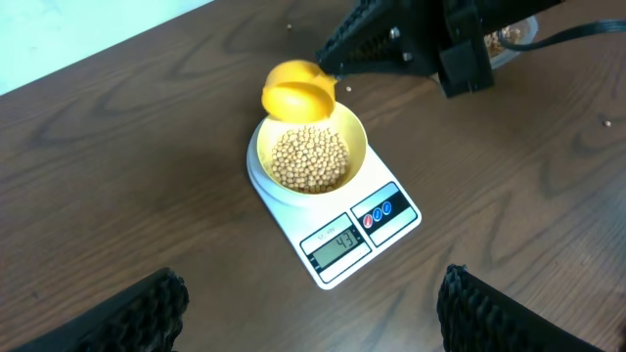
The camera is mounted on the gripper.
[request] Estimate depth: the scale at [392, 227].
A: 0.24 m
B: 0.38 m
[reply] B
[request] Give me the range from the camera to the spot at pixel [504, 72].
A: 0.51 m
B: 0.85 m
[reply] A
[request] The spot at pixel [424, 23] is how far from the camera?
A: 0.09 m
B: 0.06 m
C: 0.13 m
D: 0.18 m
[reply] D
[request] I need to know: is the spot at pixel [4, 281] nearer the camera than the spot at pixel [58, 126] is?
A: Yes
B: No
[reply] A
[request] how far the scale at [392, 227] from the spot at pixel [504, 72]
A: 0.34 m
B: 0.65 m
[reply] A
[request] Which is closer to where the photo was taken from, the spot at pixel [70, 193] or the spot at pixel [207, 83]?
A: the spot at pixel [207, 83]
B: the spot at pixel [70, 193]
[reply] B
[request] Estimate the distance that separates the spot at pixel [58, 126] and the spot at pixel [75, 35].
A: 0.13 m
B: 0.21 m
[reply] A
